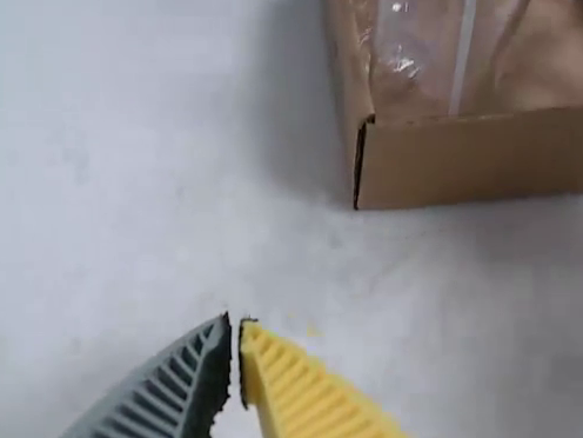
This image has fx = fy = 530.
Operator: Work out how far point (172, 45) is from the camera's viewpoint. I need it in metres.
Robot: 0.265
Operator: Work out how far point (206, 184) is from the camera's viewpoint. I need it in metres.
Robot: 0.219
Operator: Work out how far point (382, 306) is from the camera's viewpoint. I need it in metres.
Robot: 0.187
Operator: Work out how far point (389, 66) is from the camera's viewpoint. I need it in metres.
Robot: 0.240
